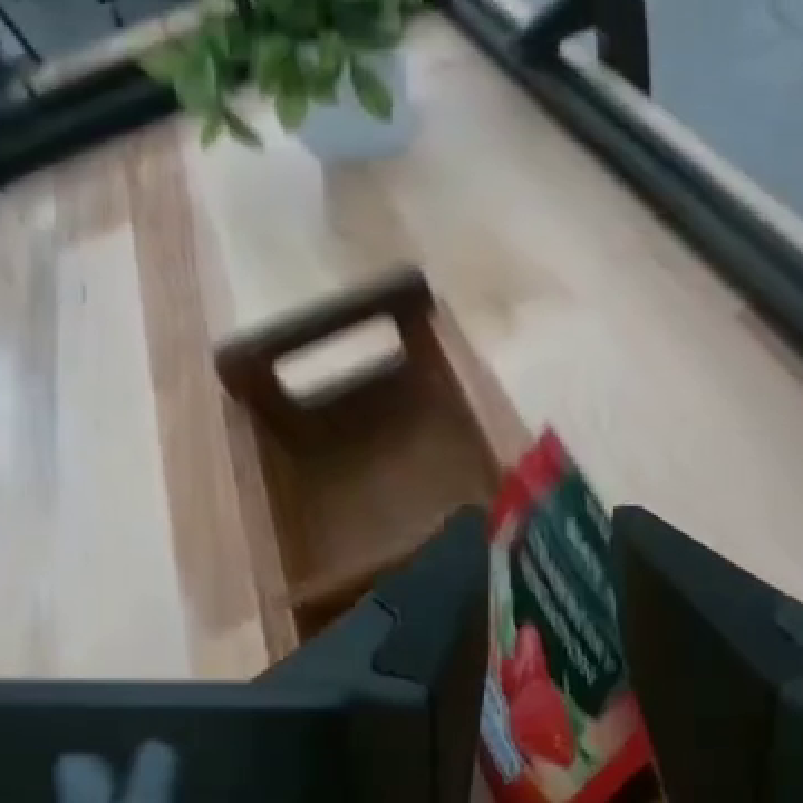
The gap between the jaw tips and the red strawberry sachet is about 5.7 cm.
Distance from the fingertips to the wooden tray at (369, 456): 15.6 cm.
